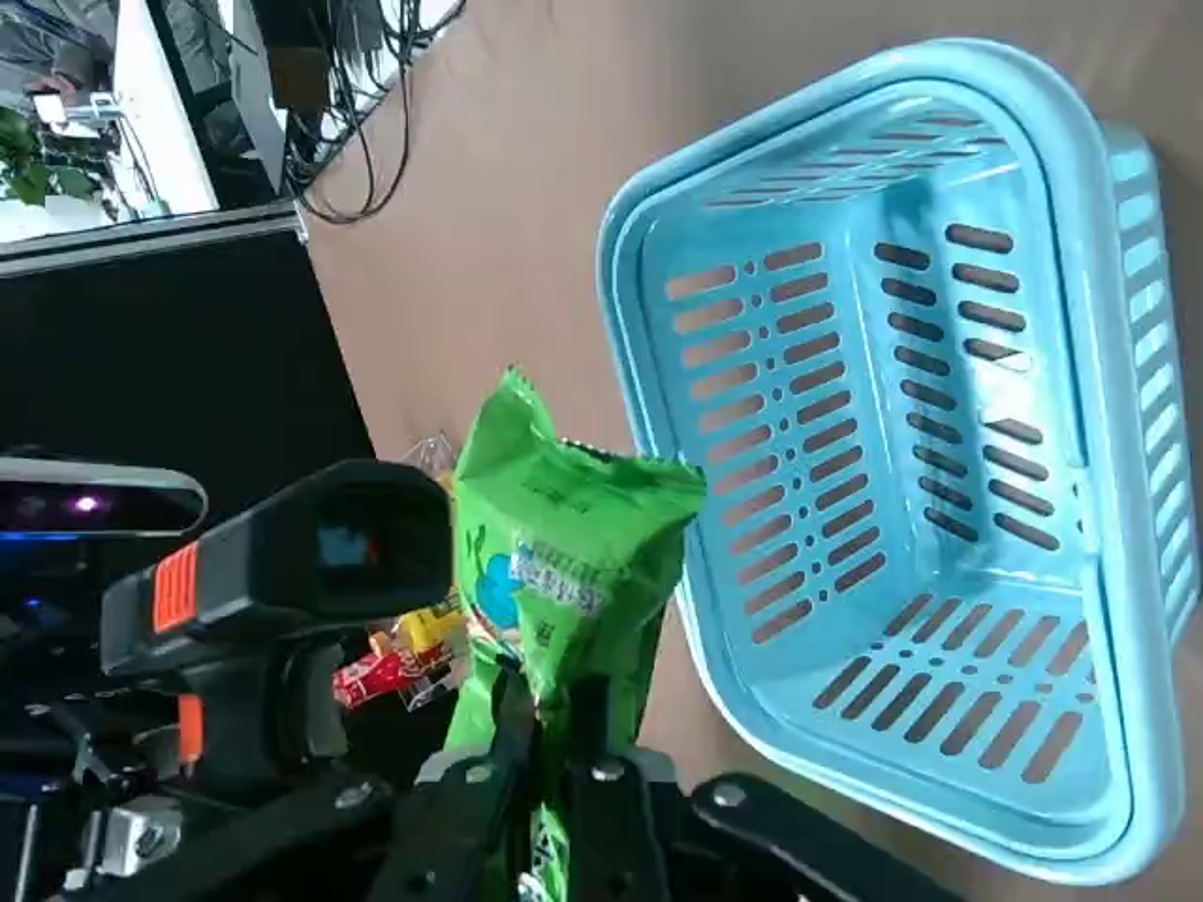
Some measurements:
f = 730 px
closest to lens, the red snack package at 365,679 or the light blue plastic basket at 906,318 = light blue plastic basket
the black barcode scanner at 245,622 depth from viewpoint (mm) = 179
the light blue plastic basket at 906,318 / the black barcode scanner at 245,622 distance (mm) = 403
